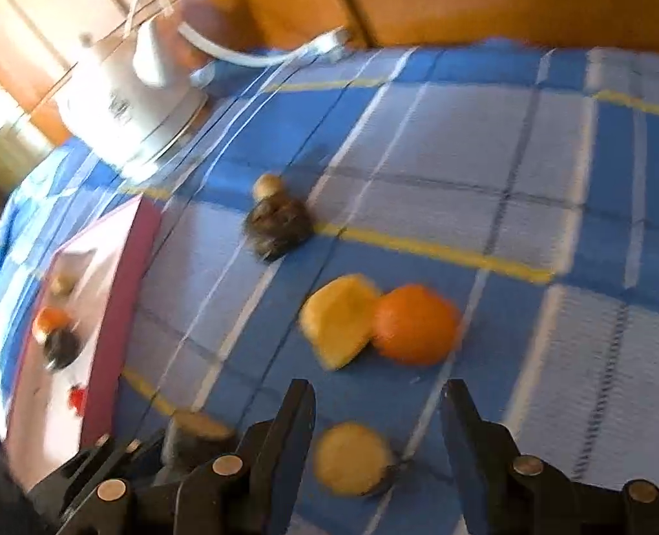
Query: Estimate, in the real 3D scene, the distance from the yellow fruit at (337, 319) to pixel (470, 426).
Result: 109 millimetres.
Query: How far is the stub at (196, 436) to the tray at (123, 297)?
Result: 165 millimetres.
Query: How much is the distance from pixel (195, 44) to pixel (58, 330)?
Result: 319 millimetres.
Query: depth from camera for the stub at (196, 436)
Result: 182 millimetres.
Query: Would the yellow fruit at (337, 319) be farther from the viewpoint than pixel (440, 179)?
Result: No.
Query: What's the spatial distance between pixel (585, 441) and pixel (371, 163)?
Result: 220 millimetres.
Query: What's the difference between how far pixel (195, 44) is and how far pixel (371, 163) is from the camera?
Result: 87 millimetres.
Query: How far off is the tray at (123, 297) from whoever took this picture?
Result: 297 millimetres.
